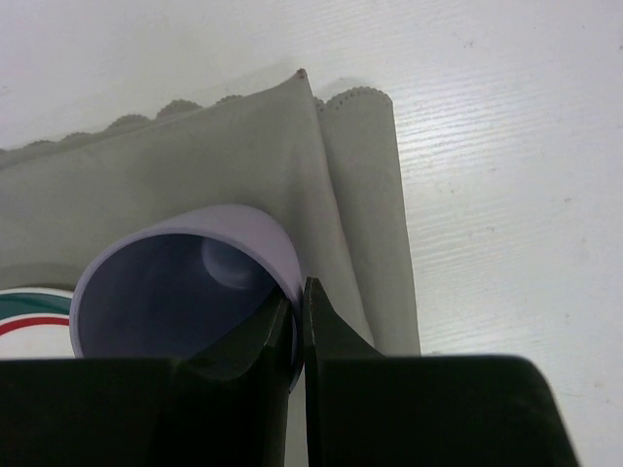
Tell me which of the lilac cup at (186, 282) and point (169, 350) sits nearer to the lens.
point (169, 350)
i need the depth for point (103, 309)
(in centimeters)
13.3
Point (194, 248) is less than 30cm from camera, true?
Yes
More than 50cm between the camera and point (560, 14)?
No
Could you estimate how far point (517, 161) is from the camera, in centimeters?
22.7
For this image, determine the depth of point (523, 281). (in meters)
0.237
